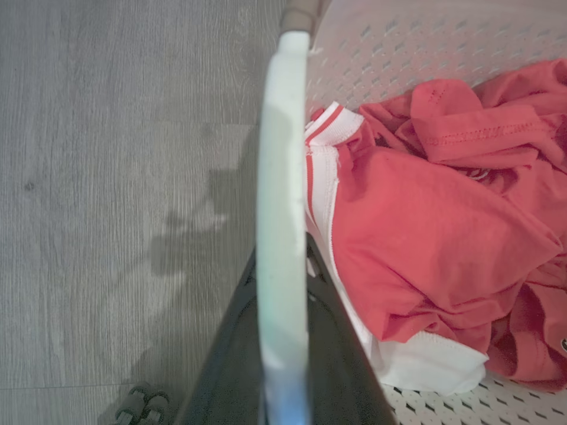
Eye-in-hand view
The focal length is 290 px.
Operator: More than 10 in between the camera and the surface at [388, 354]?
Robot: No.
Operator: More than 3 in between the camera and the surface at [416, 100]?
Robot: Yes.
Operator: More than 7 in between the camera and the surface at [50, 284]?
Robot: Yes.
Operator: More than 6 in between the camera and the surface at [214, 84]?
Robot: Yes.
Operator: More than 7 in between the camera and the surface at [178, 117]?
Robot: Yes.
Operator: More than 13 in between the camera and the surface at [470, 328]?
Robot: No.
